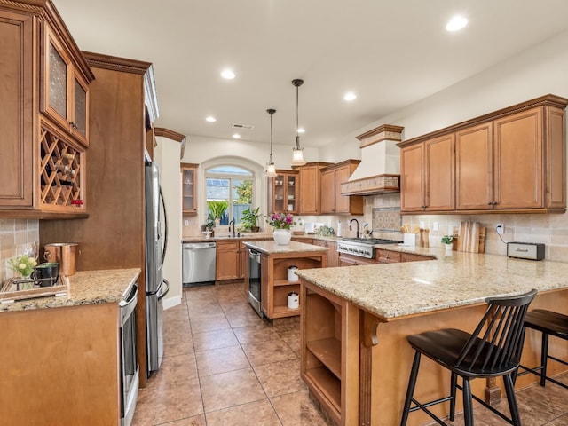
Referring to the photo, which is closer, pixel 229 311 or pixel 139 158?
pixel 139 158

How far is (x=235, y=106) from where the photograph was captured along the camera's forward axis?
176 inches

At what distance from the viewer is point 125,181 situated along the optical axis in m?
2.20

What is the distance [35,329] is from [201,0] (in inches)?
96.1

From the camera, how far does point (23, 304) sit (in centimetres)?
139

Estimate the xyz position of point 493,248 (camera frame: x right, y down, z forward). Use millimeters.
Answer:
(2361, 404, 3258)

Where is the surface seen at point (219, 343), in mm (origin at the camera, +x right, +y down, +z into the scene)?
(-687, 1389, 3094)

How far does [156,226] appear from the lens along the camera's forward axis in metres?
2.46

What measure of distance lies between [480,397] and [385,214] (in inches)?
126

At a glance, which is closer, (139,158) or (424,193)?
(139,158)

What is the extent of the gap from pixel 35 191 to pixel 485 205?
3667mm

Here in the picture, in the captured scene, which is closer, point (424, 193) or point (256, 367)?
point (256, 367)

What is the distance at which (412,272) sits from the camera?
2.17m

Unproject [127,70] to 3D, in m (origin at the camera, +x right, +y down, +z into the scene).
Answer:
(-1.19, -1.09, 2.21)

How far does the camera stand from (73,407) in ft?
4.91

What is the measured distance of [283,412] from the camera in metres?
2.00

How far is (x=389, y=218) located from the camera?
16.0 feet

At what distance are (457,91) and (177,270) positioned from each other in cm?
459

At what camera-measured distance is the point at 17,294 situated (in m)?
1.46

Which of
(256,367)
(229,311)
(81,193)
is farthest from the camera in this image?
(229,311)

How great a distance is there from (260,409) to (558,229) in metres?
3.08

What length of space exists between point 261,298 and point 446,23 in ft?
11.4

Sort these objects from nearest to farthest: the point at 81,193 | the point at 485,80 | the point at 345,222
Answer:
the point at 81,193
the point at 485,80
the point at 345,222
